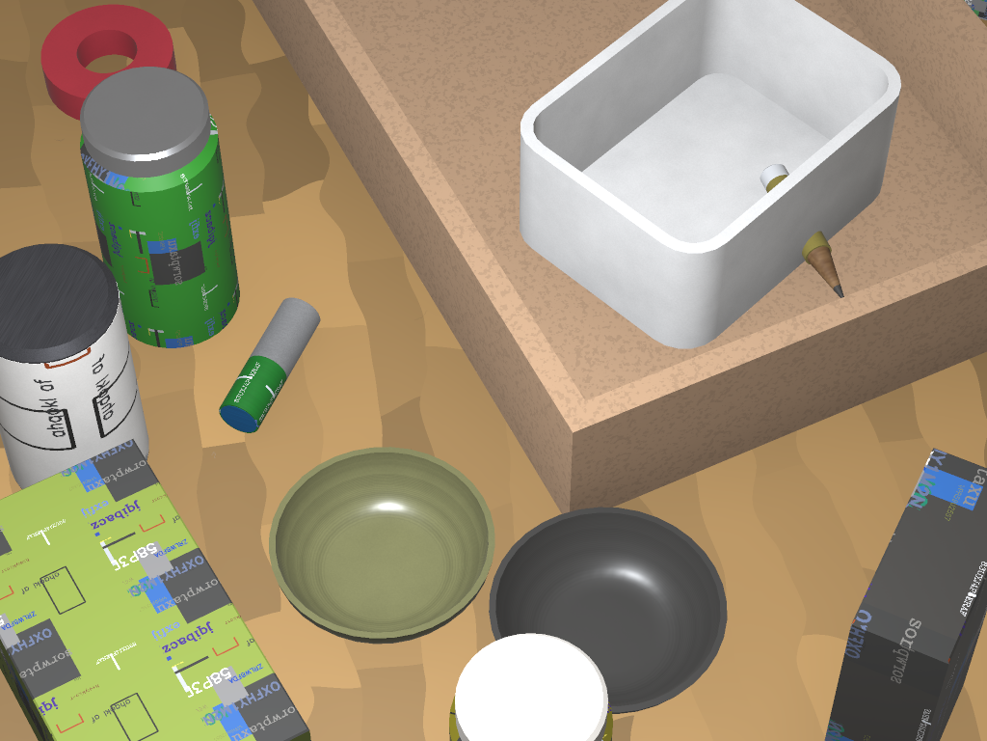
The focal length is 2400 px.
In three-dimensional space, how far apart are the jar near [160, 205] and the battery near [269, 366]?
0.104 meters
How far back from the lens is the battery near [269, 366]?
1.147 meters
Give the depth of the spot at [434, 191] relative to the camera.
1.140 meters
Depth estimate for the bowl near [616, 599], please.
1.088 meters
